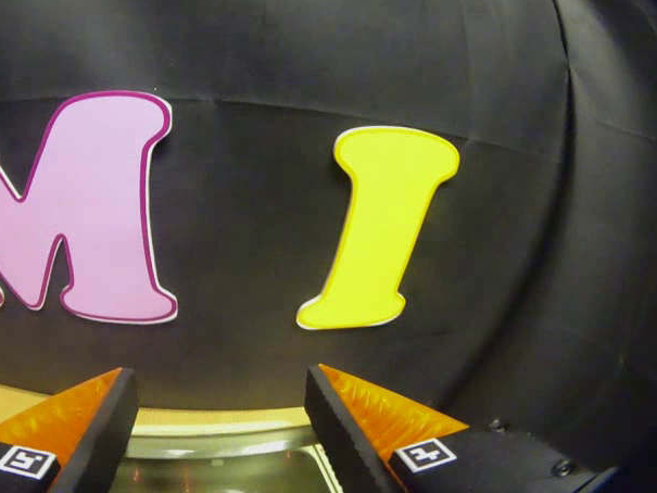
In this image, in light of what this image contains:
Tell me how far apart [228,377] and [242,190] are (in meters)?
0.325

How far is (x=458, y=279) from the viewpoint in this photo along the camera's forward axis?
49.3 centimetres

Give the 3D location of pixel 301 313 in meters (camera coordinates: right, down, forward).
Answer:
(-0.031, 0.096, 0.438)

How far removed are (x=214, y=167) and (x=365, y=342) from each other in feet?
1.158

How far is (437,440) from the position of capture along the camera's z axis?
84 mm

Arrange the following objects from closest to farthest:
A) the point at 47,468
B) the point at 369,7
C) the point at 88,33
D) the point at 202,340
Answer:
the point at 47,468 < the point at 88,33 < the point at 369,7 < the point at 202,340

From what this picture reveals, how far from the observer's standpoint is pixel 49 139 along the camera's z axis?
241 millimetres

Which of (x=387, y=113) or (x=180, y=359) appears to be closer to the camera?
(x=387, y=113)

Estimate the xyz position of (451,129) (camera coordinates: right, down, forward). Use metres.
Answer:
(0.158, -0.150, 0.382)

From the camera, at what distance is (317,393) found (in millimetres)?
137

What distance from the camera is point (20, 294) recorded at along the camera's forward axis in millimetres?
304

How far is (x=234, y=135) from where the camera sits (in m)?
0.309

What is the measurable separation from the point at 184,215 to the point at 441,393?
2.045 ft

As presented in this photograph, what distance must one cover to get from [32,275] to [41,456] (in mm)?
372

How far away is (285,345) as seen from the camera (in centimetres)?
46.4

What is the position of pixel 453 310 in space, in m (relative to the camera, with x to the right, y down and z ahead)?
(0.204, 0.112, 0.521)

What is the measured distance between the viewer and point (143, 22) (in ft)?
0.753

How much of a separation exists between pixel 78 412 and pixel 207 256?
11.32 inches

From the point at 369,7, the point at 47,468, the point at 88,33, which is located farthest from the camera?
the point at 369,7

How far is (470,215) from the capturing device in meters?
0.445

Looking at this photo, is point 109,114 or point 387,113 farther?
point 387,113

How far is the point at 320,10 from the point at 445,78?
0.168 metres

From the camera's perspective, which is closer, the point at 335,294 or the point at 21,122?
the point at 21,122
